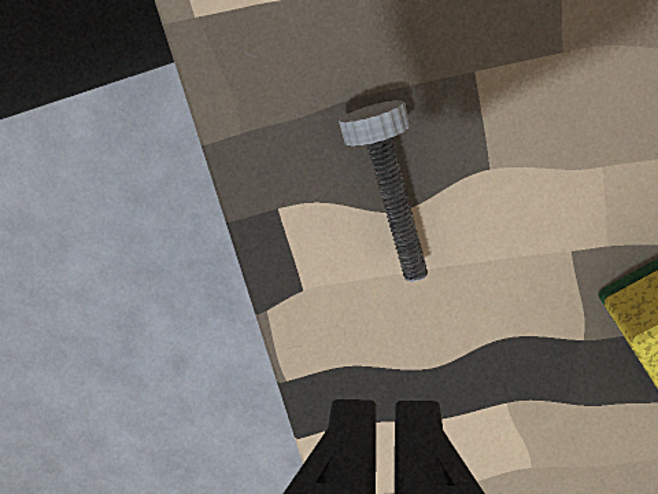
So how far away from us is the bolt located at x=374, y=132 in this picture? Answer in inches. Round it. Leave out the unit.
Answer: 8
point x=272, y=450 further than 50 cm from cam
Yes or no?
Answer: yes
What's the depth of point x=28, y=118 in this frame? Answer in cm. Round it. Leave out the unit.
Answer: 86
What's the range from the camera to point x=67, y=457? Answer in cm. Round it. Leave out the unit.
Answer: 113
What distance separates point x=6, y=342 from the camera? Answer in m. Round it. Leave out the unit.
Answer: 1.03
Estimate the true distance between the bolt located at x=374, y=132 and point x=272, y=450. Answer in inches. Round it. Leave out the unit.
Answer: 39
